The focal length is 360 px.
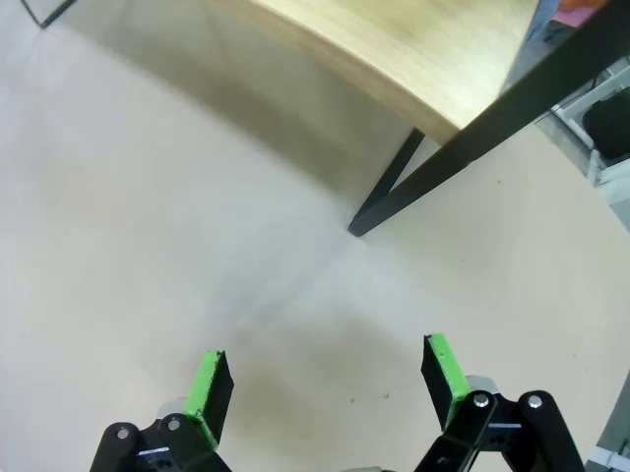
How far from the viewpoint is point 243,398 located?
239 millimetres

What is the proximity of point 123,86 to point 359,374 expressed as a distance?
1.026 feet

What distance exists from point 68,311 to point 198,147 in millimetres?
168

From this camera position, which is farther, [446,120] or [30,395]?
[30,395]

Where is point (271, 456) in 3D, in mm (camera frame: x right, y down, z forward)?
(-33, 162, 234)

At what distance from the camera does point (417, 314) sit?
0.868ft

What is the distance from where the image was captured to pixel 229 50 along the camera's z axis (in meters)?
0.28

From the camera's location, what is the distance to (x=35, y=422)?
0.21 meters

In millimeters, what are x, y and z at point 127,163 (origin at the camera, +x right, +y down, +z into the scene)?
(-150, -64, 253)

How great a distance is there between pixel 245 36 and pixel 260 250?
0.20m

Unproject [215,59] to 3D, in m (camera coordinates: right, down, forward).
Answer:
(-0.088, -0.162, 0.276)

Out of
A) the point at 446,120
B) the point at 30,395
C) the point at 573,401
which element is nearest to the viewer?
the point at 446,120

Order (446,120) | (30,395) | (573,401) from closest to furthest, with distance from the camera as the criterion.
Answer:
(446,120) < (30,395) < (573,401)

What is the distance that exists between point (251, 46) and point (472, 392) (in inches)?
12.18

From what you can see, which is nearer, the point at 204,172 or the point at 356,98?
the point at 204,172

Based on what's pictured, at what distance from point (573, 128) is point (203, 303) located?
1414mm

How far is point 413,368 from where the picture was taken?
26.0cm

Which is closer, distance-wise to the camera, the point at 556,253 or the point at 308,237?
the point at 308,237

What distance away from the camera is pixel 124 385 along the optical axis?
0.747ft

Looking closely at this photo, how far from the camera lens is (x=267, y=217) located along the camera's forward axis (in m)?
0.26

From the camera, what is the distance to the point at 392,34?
0.372 feet

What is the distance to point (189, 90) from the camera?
0.27 metres

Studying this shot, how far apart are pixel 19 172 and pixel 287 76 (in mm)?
262
